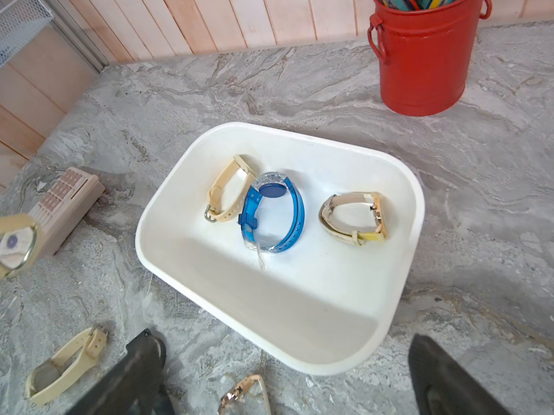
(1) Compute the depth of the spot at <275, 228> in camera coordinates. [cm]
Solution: 31.8 centimetres.
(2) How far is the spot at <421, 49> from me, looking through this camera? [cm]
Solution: 25.6 centimetres.
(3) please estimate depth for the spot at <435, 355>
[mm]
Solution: 83 millimetres.
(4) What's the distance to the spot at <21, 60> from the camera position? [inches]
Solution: 22.9 inches.
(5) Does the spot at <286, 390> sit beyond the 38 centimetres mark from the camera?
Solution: No.
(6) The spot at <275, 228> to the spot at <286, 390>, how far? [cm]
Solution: 13.8 centimetres.
